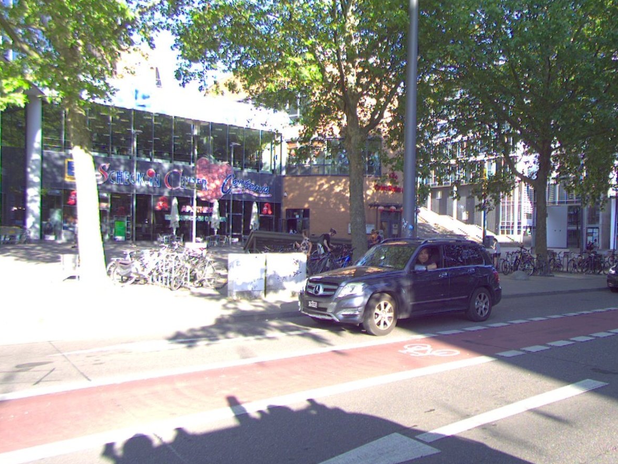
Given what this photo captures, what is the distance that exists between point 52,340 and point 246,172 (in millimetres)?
37779

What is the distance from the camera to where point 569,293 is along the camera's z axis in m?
15.8

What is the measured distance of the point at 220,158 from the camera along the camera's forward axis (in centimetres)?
5419

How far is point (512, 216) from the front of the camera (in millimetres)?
70364

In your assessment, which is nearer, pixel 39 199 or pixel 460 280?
pixel 460 280

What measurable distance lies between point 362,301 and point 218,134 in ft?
144

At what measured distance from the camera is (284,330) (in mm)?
8994

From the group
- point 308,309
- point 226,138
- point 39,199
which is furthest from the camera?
point 226,138

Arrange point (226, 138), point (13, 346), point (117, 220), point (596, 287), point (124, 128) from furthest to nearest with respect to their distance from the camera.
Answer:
point (124, 128) > point (226, 138) > point (117, 220) > point (596, 287) > point (13, 346)

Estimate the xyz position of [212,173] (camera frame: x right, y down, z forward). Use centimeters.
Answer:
(-775, -458, 4373)

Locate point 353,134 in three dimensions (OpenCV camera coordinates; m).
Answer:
(1.63, -3.36, 18.68)

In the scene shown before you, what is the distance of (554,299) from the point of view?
13909mm

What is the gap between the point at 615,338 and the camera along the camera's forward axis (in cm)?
811

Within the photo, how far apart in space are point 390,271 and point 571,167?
1152 inches

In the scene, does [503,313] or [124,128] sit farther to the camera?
[124,128]

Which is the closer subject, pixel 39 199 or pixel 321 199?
pixel 39 199

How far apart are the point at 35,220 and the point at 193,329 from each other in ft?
103

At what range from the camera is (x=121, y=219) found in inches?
1588

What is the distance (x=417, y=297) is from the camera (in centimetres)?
911

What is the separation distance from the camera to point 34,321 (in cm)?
923

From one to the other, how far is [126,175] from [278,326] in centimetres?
3381

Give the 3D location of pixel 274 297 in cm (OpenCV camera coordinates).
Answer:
(-78, 147, 1239)

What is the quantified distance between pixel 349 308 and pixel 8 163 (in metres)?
34.7
